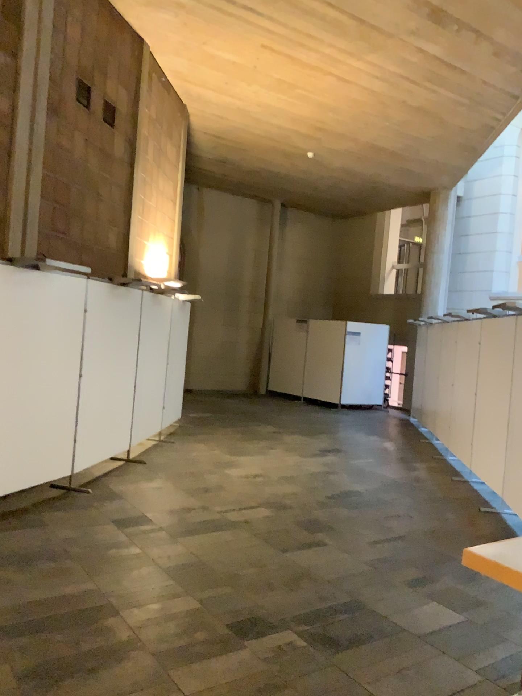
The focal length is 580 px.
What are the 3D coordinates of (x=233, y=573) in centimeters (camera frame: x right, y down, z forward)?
(-17, 147, 365)

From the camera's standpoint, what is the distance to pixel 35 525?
4.17 m

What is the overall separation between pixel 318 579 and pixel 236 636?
2.88 feet

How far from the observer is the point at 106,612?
3.07 m

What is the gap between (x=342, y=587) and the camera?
360 cm

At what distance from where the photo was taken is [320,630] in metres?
3.08

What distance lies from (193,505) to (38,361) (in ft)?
5.77

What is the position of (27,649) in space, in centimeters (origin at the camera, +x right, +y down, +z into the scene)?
(-108, 144, 269)

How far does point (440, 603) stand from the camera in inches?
137

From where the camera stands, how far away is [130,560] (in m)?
3.72

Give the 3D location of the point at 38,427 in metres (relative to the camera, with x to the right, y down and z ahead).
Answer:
(-1.84, 0.72, 4.79)

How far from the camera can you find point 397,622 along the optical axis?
322 centimetres

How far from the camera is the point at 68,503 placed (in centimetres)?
466

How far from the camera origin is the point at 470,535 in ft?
15.3

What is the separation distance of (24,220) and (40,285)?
1.90 ft
